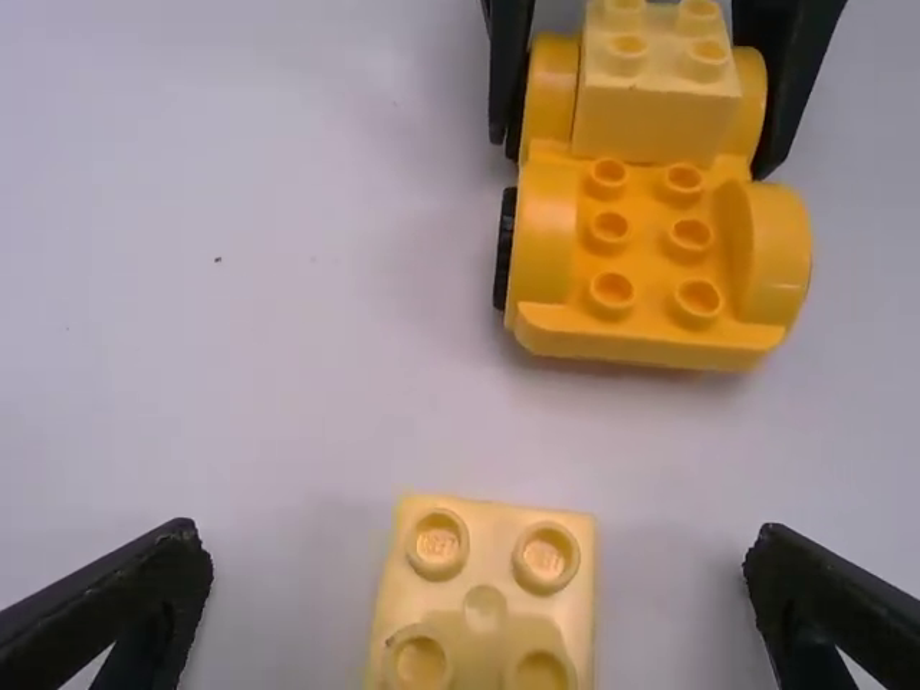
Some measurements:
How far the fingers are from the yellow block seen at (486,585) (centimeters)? 1.3 centimeters.
